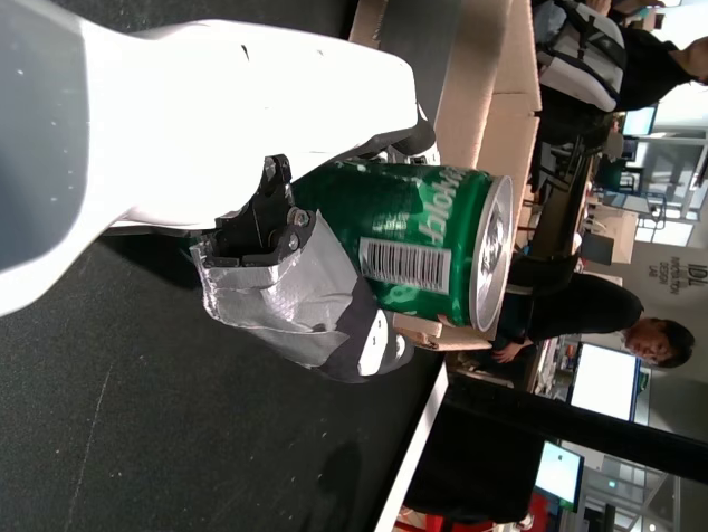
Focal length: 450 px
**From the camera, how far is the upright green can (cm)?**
13.5

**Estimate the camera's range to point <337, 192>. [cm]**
14.8

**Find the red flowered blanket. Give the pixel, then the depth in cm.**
not in this picture

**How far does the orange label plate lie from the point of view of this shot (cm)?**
not in frame

